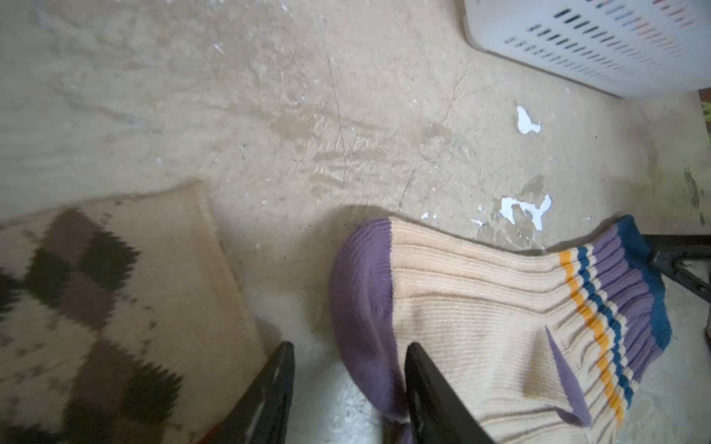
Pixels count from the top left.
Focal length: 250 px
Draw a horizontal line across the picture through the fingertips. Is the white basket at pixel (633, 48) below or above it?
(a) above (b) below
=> (a)
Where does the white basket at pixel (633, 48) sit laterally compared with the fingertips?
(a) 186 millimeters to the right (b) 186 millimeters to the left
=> (a)
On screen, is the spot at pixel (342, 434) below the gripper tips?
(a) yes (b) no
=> (a)
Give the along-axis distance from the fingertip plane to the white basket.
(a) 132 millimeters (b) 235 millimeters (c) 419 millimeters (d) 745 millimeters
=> (a)
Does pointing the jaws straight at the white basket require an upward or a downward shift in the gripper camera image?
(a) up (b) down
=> (a)
